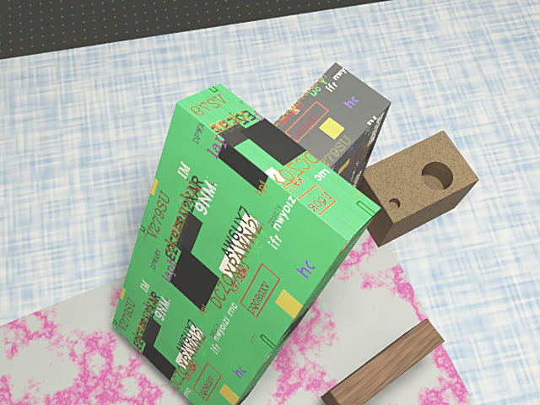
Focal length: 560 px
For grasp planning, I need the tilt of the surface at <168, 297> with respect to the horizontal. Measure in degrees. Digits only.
60

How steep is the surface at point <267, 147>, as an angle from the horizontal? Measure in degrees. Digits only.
30

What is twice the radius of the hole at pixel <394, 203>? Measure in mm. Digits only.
11

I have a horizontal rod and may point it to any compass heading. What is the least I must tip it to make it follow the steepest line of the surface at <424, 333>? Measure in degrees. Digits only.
0

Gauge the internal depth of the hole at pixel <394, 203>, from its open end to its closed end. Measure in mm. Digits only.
9

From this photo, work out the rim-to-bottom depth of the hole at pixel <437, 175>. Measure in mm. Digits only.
30

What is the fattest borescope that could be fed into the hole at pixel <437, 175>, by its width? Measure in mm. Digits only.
29

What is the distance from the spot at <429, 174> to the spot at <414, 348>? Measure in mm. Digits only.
178

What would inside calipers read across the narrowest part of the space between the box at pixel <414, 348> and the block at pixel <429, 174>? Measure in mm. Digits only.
87

